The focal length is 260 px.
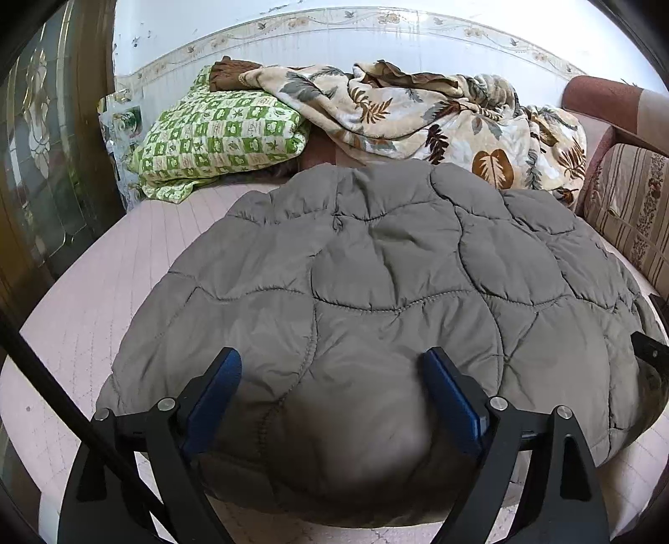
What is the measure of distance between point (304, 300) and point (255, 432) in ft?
0.237

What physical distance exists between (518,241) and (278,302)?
0.552ft

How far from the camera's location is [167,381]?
0.343 ft

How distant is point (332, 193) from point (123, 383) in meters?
0.221

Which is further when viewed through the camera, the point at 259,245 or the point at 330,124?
the point at 330,124

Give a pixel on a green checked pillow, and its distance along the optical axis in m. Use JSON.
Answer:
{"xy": [218, 134], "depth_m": 0.466}

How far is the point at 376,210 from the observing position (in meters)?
0.197

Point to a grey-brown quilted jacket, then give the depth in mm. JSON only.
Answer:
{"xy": [376, 293], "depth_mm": 131}

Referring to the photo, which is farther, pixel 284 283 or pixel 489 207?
pixel 489 207

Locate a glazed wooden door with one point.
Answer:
(34, 168)

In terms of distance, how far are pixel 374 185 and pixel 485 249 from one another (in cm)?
11.6

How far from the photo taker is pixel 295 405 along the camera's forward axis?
0.097 meters

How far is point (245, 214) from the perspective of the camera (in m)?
0.255

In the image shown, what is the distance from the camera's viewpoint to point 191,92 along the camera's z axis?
1.867 ft

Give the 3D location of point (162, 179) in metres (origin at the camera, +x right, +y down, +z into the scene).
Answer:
(-0.465, -0.273, 0.553)

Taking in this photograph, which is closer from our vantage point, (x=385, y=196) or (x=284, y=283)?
(x=284, y=283)

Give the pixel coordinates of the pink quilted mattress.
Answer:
[92, 293]

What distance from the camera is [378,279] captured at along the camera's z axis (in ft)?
0.448

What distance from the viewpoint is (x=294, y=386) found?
103 millimetres

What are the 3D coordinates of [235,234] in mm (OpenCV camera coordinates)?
(-89, -41, 220)

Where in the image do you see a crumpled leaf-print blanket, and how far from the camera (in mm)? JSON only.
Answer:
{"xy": [418, 113], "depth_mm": 488}

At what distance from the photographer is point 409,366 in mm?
102
